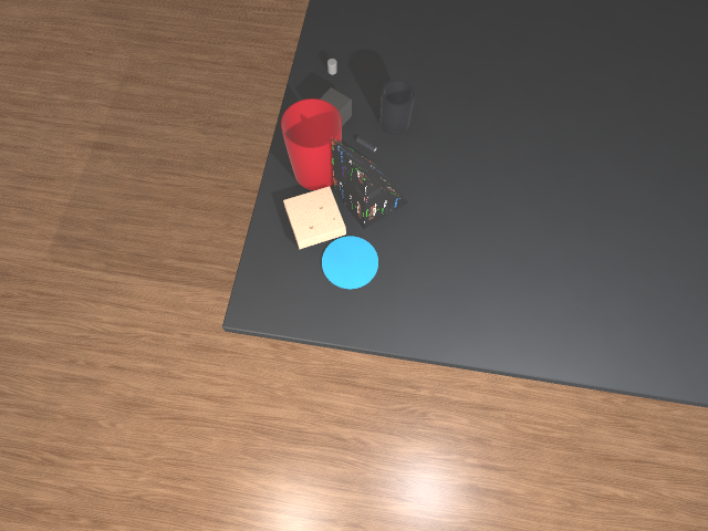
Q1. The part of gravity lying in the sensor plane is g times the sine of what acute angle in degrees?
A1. 23

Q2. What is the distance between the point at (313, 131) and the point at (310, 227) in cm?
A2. 18.5

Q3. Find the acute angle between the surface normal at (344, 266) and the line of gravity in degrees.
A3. 0

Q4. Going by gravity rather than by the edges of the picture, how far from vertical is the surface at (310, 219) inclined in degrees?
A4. 90

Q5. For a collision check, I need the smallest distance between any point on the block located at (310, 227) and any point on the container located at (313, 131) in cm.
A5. 1.2

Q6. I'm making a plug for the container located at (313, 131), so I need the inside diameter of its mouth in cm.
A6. 9.8

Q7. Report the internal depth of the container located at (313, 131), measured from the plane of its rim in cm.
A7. 14.3

